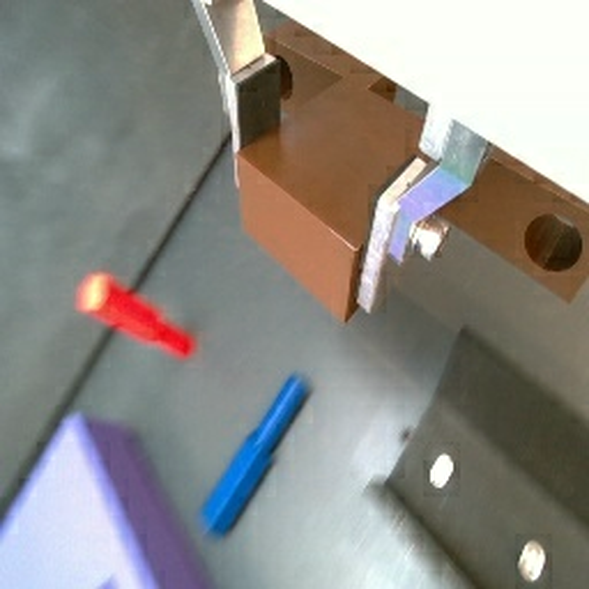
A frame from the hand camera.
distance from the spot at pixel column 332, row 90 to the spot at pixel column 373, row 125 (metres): 0.031
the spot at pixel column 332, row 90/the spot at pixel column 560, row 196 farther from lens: spot at pixel column 332, row 90
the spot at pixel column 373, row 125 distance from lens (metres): 0.166
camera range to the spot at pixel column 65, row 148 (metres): 0.335
